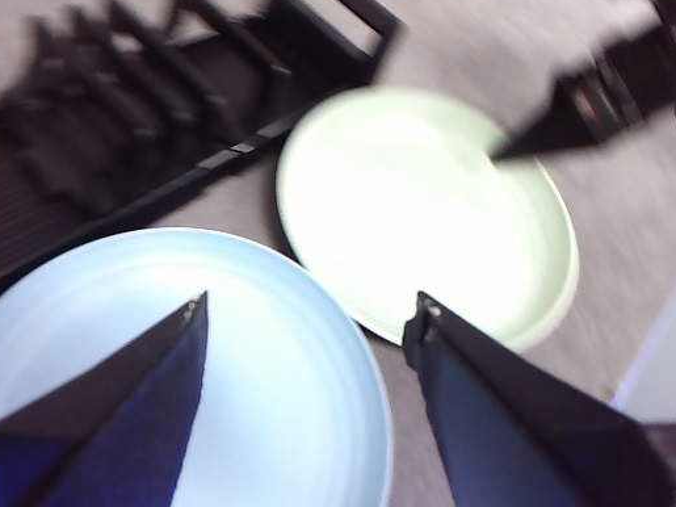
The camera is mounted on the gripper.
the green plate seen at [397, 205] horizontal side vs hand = right
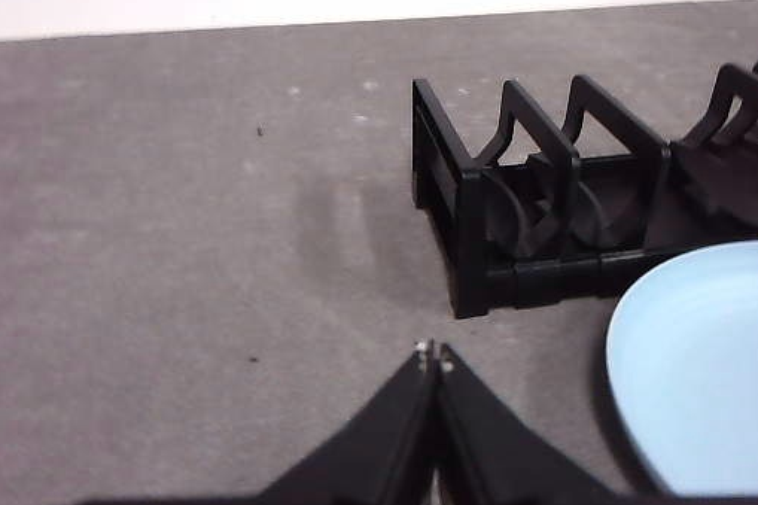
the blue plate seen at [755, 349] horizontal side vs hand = right
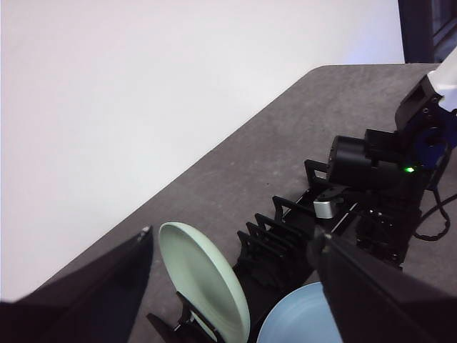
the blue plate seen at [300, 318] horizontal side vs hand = right
